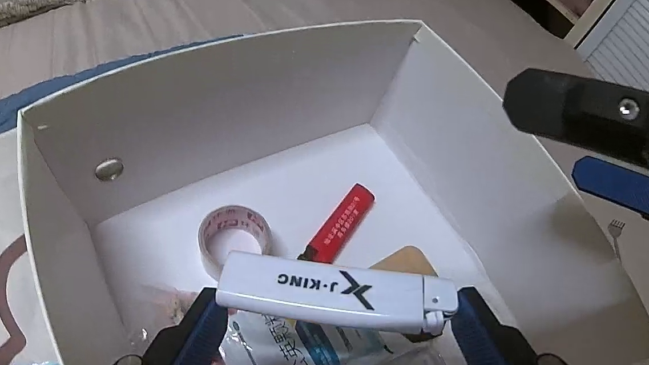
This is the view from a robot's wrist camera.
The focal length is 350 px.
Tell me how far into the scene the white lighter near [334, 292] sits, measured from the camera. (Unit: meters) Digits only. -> 0.102
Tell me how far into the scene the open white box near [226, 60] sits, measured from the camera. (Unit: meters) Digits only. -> 0.167
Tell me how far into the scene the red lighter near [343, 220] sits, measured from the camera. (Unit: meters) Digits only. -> 0.244
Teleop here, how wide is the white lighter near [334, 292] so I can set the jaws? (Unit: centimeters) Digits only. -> 1.8
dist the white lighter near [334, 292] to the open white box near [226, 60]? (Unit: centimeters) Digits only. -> 13.2
